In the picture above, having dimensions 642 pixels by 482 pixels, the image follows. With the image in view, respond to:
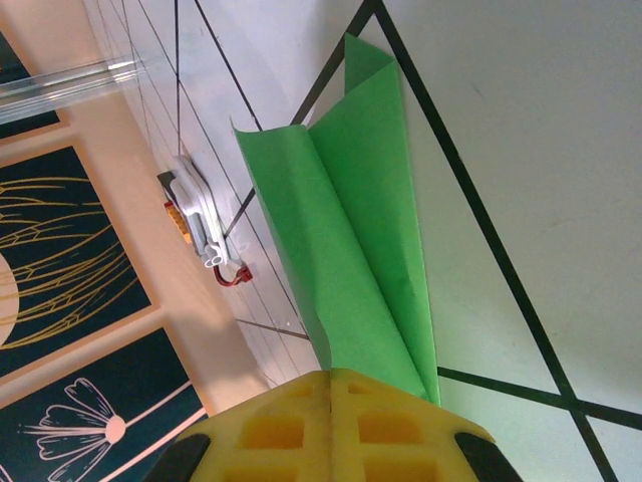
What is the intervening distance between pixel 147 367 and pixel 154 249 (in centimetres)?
20.0

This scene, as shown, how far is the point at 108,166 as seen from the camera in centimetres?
69.1

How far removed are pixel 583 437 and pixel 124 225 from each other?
2.374 feet

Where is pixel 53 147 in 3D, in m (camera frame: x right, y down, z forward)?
(-0.455, -0.167, 0.669)

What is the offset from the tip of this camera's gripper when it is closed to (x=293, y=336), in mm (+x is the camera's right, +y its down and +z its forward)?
(-24, 39, 226)

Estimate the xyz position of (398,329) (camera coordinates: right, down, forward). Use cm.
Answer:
(2.6, 2.8, 13.3)

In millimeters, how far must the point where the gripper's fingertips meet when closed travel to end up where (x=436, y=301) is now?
44

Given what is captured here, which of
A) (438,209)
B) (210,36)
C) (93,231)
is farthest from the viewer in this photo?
(93,231)

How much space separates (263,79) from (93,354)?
0.650 meters

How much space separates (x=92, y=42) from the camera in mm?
634

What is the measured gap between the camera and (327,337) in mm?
114

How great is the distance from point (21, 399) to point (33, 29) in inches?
21.54

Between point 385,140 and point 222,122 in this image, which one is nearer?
point 385,140

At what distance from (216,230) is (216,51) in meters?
0.211

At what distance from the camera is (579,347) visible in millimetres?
80

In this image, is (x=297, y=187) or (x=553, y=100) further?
(x=297, y=187)

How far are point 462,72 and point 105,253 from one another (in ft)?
2.349

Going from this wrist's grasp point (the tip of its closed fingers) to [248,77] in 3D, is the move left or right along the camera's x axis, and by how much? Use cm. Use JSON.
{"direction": "left", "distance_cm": 3.2}

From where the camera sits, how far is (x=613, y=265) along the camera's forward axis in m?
0.066

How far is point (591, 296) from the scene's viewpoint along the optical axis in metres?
0.072

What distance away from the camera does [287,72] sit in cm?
13.4

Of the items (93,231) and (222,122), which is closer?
(222,122)

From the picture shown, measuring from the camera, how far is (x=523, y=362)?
0.315 ft

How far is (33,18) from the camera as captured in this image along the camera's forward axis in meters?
0.540

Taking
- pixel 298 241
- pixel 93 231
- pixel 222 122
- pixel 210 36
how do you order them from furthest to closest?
1. pixel 93 231
2. pixel 222 122
3. pixel 210 36
4. pixel 298 241

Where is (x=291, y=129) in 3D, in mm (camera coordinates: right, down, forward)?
(-9, -36, 124)

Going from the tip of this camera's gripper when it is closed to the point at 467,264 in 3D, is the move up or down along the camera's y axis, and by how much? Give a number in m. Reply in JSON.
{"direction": "up", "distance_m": 0.030}
